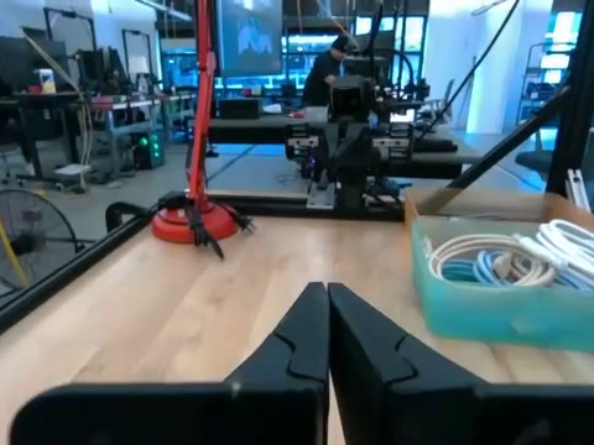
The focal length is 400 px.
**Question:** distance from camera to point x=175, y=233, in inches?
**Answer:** 25.0

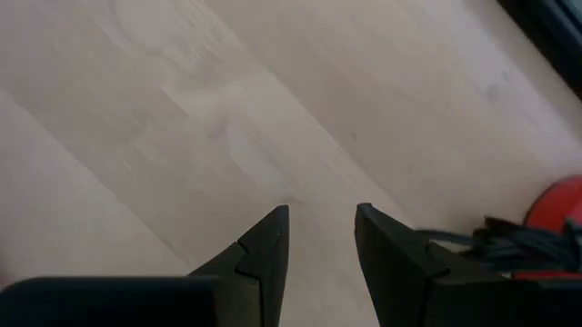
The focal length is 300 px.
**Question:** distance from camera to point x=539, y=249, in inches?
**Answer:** 5.8

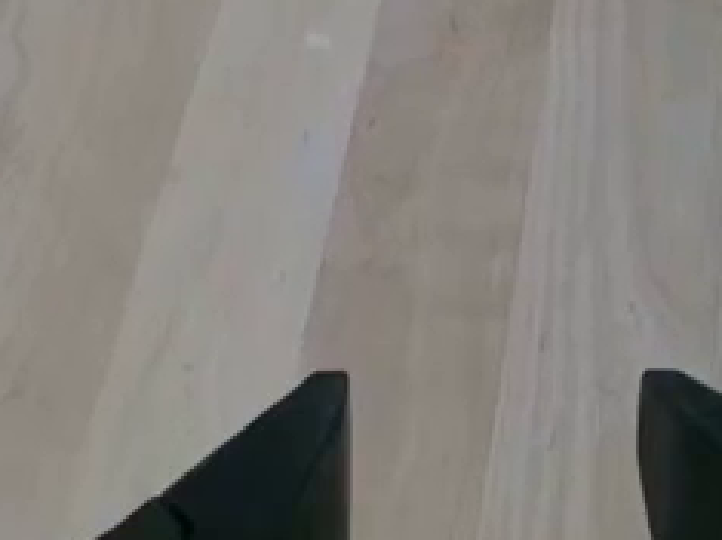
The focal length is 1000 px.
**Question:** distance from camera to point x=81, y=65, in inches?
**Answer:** 11.2

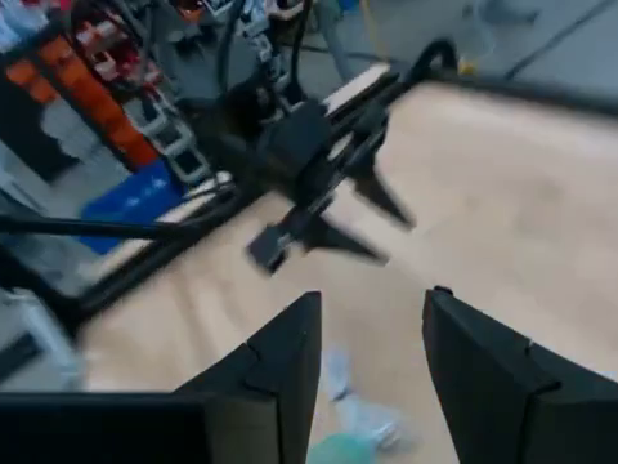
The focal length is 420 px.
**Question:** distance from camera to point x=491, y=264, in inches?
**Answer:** 16.2

